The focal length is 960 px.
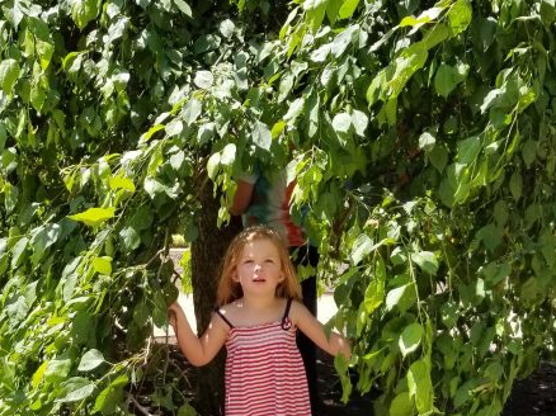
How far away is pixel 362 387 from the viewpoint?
10.0ft

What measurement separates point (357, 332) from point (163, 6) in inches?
54.2

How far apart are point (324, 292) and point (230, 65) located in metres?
1.89

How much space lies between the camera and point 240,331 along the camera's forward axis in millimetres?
3559

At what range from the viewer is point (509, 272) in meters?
3.15

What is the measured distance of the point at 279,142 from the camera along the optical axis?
10.3ft

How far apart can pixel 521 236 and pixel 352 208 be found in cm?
56

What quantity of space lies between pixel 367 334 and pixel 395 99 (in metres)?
0.76

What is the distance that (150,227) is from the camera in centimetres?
321

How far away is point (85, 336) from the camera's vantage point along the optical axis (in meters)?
2.98

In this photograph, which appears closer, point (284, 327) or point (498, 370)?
point (498, 370)

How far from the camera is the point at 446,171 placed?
312 centimetres

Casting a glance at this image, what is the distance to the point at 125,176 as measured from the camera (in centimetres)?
308

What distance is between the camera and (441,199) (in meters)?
3.12

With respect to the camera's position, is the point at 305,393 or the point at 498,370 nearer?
the point at 498,370

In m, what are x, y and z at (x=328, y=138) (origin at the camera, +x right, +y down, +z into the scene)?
(0.16, -0.22, 3.04)

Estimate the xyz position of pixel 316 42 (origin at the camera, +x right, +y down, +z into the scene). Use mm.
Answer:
(126, -545, 3211)

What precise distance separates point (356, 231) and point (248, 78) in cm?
73

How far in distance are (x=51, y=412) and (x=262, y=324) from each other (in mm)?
937

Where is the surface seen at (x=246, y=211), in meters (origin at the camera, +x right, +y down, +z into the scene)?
(-0.13, 0.01, 4.08)
